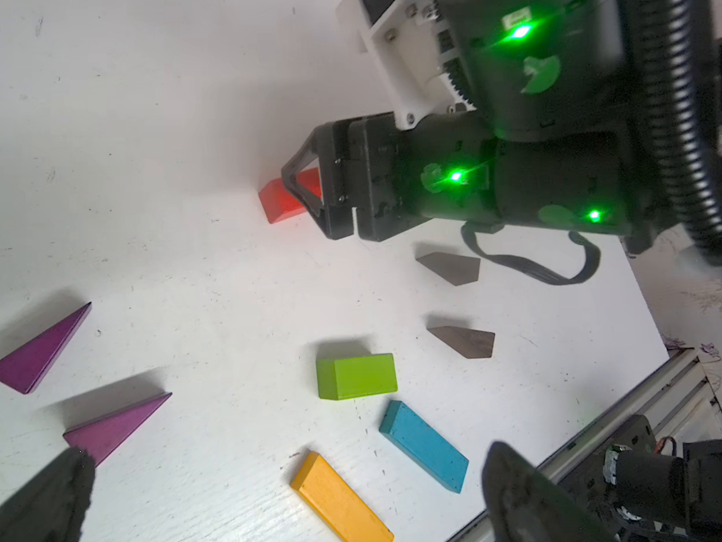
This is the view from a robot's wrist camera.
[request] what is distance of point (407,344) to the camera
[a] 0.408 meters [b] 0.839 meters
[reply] a
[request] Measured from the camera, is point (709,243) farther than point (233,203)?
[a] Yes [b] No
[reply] b
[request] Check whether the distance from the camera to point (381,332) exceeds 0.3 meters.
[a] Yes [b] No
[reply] a
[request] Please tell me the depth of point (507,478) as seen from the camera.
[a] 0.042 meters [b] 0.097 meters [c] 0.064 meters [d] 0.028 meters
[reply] b
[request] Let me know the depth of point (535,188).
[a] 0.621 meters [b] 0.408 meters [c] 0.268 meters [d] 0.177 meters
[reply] d
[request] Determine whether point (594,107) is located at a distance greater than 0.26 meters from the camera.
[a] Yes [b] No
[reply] b
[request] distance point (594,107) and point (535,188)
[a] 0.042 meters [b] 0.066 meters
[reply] a
